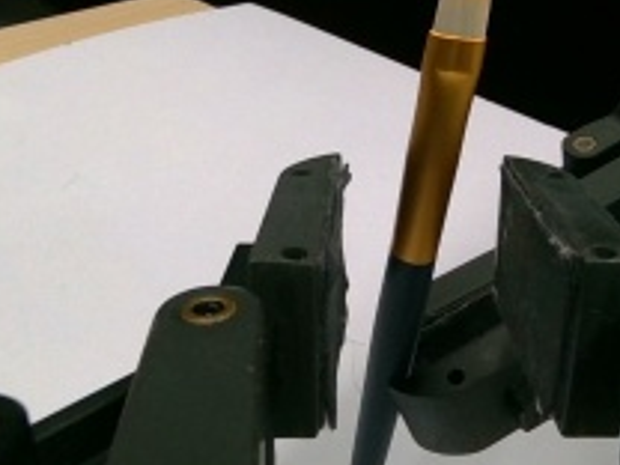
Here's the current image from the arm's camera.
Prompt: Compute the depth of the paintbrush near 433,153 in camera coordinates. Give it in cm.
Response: The picture puts the paintbrush near 433,153 at a depth of 8.4 cm.

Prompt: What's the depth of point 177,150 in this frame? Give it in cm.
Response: Point 177,150 has a depth from the camera of 39.7 cm.

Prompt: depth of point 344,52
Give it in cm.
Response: From where the picture was taken, point 344,52 is about 54.6 cm away.

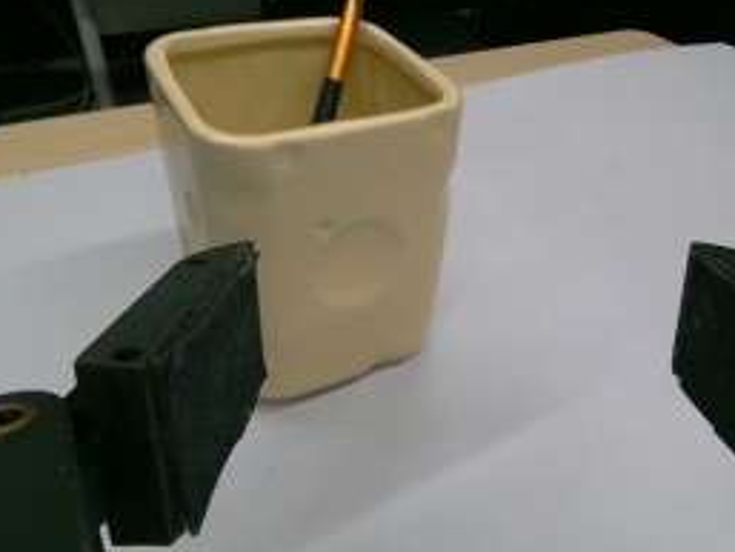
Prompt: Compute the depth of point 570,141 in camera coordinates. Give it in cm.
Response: The picture puts point 570,141 at a depth of 40.0 cm.

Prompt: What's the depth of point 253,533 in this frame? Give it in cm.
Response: Point 253,533 has a depth from the camera of 19.5 cm.

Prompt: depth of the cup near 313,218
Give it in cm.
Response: From where the picture was taken, the cup near 313,218 is about 17.9 cm away.

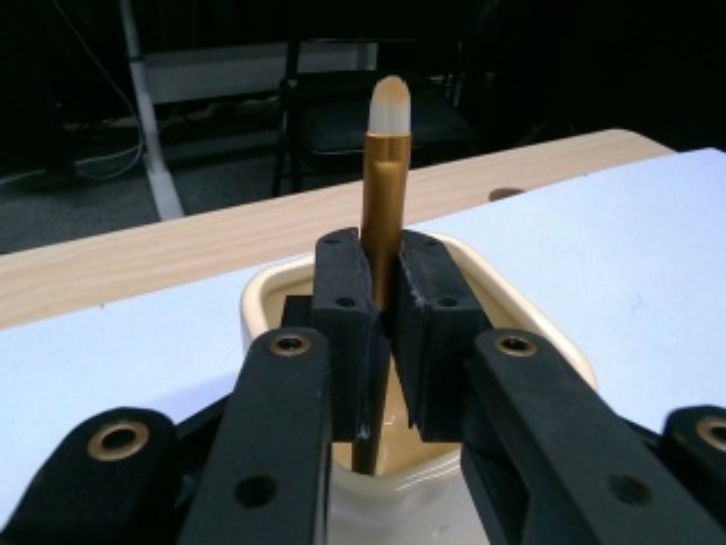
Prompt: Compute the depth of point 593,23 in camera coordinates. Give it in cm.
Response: The picture puts point 593,23 at a depth of 121.0 cm.

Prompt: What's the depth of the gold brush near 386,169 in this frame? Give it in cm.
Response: The gold brush near 386,169 has a depth from the camera of 10.0 cm.

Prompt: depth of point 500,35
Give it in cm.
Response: From where the picture was taken, point 500,35 is about 101.3 cm away.

